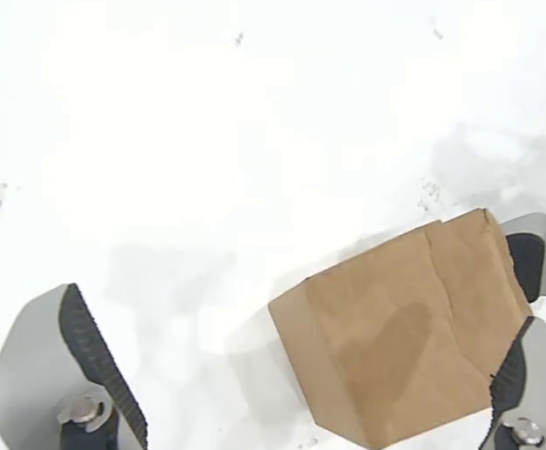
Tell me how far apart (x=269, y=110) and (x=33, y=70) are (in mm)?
138

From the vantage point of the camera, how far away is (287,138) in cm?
28.6

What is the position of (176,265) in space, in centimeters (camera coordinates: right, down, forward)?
(-5.5, 2.4, 24.4)

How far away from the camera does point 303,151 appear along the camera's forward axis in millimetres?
286

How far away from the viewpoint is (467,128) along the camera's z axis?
0.324 meters

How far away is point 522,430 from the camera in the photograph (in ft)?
0.252

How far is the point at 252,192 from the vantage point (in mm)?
269

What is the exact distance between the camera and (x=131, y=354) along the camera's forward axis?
0.223m

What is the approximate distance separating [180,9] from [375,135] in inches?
5.91

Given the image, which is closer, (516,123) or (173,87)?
(173,87)

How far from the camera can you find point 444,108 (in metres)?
0.324

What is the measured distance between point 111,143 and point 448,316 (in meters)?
0.207

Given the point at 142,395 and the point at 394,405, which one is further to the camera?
the point at 142,395

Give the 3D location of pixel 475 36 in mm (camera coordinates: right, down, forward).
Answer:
(165, -153, 354)

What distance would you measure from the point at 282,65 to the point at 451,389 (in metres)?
0.234

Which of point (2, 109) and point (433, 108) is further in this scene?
point (433, 108)

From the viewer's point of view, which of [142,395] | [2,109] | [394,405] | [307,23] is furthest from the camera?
[307,23]

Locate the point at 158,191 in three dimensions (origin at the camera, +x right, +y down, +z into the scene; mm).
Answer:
(-67, -19, 256)

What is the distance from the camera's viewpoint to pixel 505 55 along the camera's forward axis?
1.170ft

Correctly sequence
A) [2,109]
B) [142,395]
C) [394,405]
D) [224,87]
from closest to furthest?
[394,405], [142,395], [2,109], [224,87]

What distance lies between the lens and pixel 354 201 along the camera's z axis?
28.3cm

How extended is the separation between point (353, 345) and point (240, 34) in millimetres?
226

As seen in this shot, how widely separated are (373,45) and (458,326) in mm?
237
